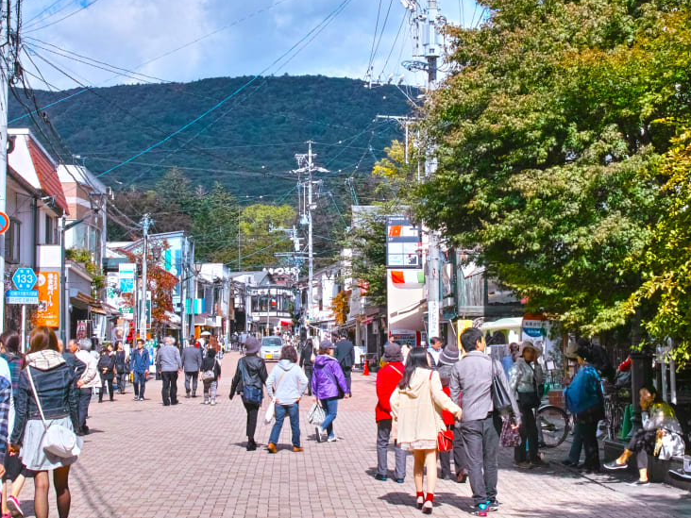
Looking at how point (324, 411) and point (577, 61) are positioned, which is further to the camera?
point (324, 411)

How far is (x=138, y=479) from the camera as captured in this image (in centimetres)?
1715

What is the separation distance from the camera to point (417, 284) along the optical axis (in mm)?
53969

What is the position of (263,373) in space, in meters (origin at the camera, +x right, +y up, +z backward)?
(-1.32, -1.82, -22.27)

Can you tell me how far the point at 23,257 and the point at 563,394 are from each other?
30651 mm

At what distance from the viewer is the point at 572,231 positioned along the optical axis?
19520 mm

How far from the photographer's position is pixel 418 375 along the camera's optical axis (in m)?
14.6

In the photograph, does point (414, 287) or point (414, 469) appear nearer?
point (414, 469)

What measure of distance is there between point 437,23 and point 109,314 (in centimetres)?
4168

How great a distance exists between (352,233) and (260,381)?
4830cm

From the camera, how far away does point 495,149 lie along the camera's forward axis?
21582mm

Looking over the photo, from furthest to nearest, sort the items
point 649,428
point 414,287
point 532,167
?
1. point 414,287
2. point 532,167
3. point 649,428

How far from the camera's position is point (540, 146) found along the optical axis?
67.8 ft

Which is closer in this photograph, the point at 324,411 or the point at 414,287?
the point at 324,411

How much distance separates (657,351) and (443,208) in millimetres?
4119

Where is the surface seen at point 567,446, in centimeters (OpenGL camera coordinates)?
(367, -311, -2356)

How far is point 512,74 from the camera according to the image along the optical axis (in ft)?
69.9

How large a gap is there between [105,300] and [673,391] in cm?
4785

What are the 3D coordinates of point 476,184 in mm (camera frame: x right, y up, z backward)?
(2009, 1165, -21635)

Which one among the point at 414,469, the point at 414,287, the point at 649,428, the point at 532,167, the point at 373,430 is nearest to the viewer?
the point at 414,469

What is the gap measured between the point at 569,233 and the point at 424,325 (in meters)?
37.7

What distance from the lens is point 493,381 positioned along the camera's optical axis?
16160 mm

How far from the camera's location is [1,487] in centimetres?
921
